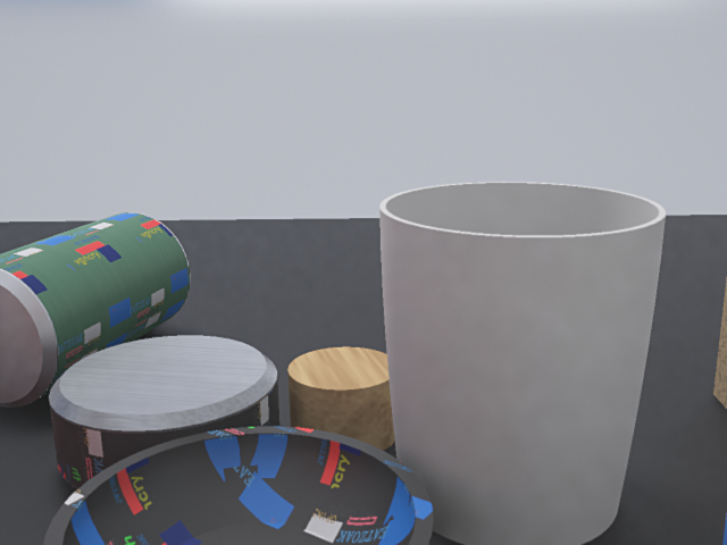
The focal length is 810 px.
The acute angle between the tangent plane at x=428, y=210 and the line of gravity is 1°.
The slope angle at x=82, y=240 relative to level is 16°.
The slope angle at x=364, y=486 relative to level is 55°.
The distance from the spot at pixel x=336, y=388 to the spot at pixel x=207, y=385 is 48 mm.
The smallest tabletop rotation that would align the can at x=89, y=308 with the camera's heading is 18°.
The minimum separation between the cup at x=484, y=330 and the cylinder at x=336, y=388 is 12 mm.
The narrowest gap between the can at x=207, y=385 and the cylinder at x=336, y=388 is 5 mm.
